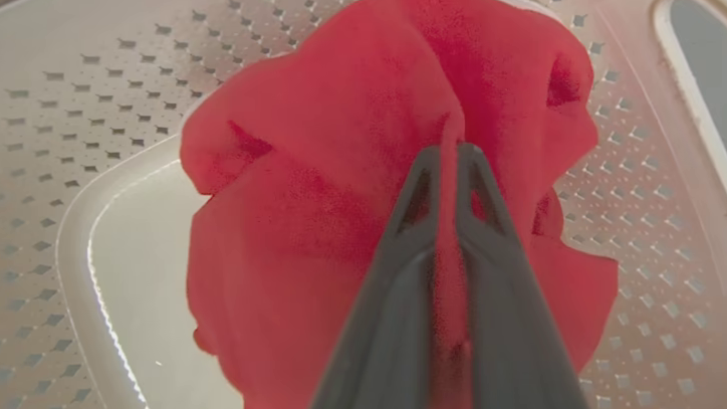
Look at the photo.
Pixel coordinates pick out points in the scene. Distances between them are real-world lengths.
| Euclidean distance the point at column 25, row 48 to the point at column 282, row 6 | 7.8 cm. |
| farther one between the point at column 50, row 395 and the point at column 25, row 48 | The point at column 50, row 395. |
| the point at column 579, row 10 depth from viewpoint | 18.2 cm. |
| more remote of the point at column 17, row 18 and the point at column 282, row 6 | The point at column 282, row 6. |
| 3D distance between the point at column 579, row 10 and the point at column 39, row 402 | 27.3 cm. |
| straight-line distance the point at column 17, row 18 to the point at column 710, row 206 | 23.6 cm. |
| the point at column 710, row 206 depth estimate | 17.2 cm. |
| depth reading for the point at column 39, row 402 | 23.9 cm. |
